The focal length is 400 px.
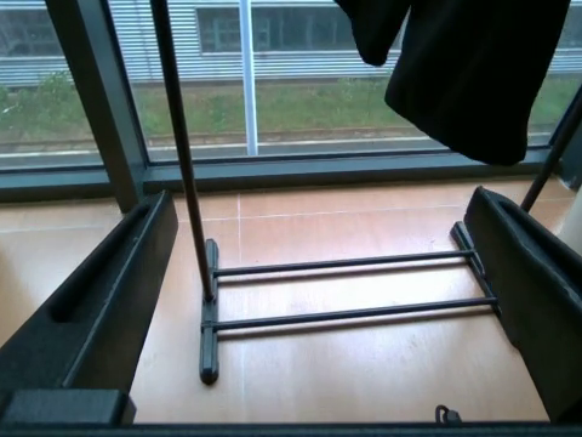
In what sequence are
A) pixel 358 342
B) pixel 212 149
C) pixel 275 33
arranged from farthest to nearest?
pixel 212 149, pixel 275 33, pixel 358 342

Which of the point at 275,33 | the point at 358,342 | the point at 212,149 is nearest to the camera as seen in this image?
the point at 358,342

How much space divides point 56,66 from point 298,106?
70.6cm

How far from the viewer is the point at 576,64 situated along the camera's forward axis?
127.0cm

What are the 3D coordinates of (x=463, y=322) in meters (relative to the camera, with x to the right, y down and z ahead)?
(0.430, 0.257, 0.969)

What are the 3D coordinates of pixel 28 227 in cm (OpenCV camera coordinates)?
(-84.5, 2.9, 126.8)

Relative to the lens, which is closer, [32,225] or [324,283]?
[324,283]

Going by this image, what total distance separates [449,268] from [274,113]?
715 mm

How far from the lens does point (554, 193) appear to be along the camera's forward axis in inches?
54.84

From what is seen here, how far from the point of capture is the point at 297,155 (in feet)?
4.558

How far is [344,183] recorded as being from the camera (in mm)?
1419

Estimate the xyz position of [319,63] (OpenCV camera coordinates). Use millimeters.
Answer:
(87, -468, 1184)

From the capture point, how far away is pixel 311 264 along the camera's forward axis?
1087 mm

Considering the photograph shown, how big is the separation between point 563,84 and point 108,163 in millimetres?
1488

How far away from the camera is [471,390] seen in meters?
0.845

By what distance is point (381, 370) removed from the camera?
2.884ft

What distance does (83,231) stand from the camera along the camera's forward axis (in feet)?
4.139

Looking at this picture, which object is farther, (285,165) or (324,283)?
(285,165)

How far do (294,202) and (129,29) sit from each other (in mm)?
701

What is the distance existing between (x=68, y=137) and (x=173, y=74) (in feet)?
2.714

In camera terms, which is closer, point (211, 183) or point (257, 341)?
point (257, 341)

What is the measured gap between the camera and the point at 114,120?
1.047 meters

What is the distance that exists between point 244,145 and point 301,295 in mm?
575
